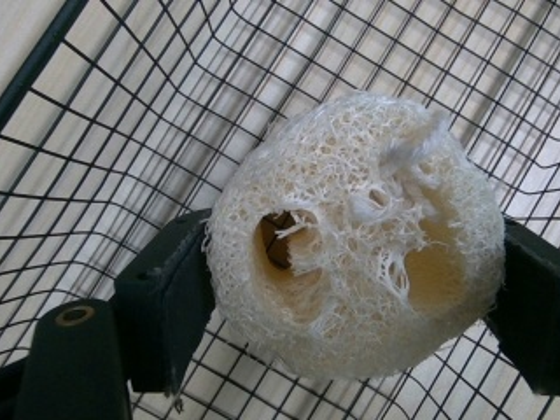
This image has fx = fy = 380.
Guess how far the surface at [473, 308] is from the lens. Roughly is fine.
~74 millimeters
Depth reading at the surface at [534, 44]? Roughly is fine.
~156 millimeters
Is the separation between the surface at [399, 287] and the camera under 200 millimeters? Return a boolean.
True
